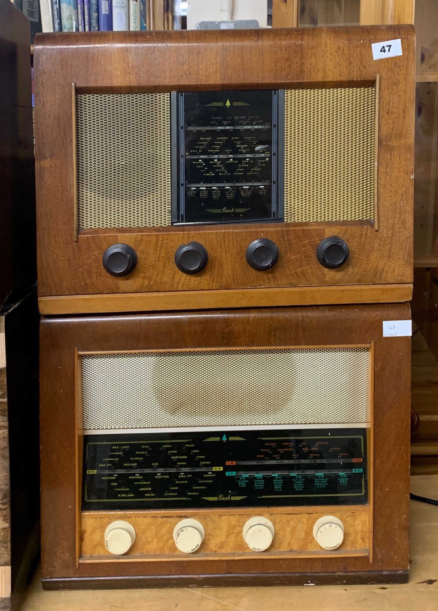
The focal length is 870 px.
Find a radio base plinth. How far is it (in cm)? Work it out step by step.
Position in the image: (225, 579)
Opposite edges: (42, 582), (409, 573)
Size in pixels = sqrt((409 - 42)^2 + (582 - 573)^2) = 367 px
Physical size: about 49.7 cm
Distance = focal length * physical size / size in pixels = 870 * 49.7 / 367 = 117.8 cm
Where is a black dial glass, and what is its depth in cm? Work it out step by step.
Position in the image: (227, 156)
Opposite edges: (222, 222), (232, 92)
Size in pixels = sqrt((232 - 222)^2 + (222 - 92)^2) = 130 px
Physical size: about 17.1 cm
Distance = focal length * physical size / size in pixels = 870 * 17.1 / 130 = 114.4 cm
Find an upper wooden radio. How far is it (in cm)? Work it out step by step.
Position in the image: (223, 169)
Opposite edges: (37, 178), (413, 157)
Size in pixels = sqrt((413 - 37)^2 + (178 - 157)^2) = 377 px
Physical size: about 48.9 cm
Distance = focal length * physical size / size in pixels = 870 * 48.9 / 377 = 112.8 cm
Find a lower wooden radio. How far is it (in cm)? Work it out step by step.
Position in the image: (224, 447)
Opposite edges: (44, 456), (407, 438)
Size in pixels = sqrt((407 - 44)^2 + (456 - 438)^2) = 363 px
Physical size: about 49.1 cm
Distance = focal length * physical size / size in pixels = 870 * 49.1 / 363 = 117.7 cm
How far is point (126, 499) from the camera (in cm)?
118.0
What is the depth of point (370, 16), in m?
1.36
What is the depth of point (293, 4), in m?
1.47
